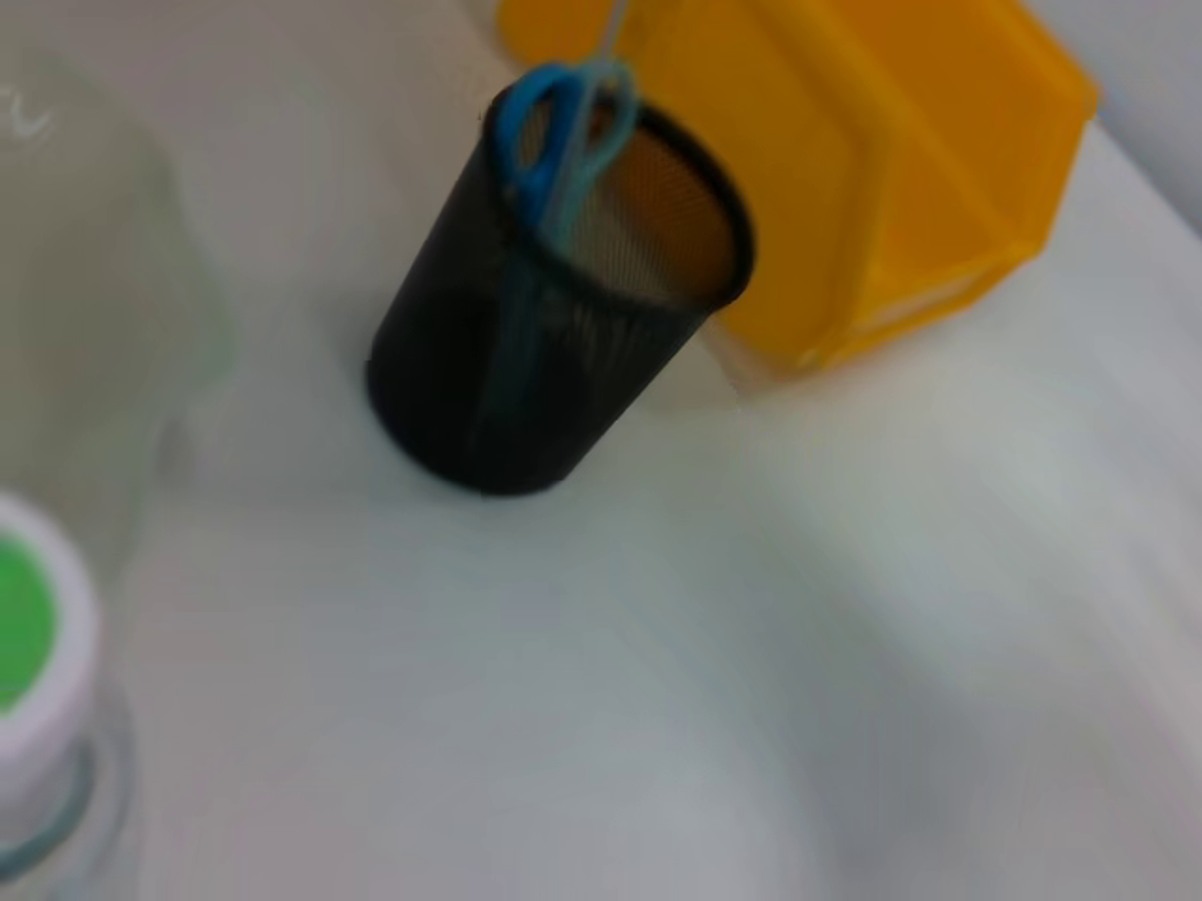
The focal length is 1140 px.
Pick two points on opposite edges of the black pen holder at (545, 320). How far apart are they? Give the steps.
Real span: about 12.5 cm
Opposite edges: (471, 489), (660, 111)
Span in pixels = sqrt((660 - 471)^2 + (489 - 111)^2) = 423 px
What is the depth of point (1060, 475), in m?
0.50
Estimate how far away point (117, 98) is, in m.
0.37
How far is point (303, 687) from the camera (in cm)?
29.7
